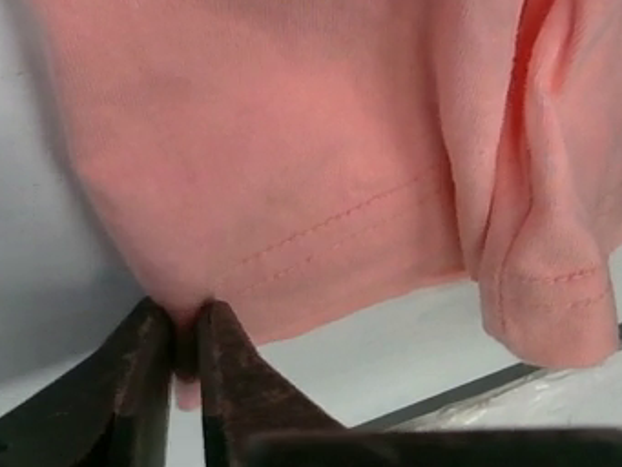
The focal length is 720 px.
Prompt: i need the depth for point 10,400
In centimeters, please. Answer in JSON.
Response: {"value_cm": 14.2}

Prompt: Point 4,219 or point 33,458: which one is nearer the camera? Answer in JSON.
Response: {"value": "point 33,458"}

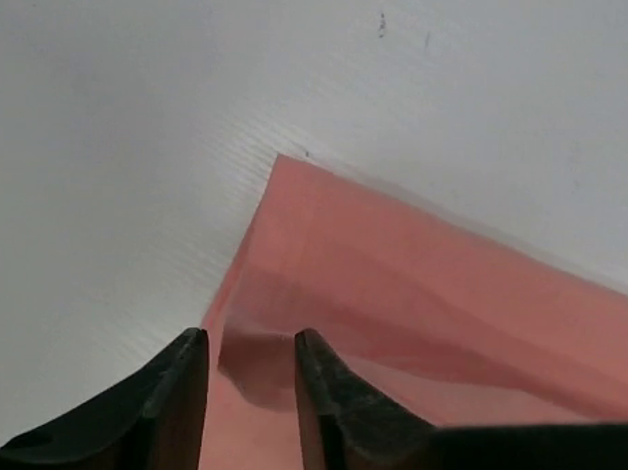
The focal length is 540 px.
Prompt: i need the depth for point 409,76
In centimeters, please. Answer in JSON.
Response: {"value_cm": 23.1}

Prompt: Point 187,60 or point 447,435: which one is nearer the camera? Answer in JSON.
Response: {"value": "point 447,435"}

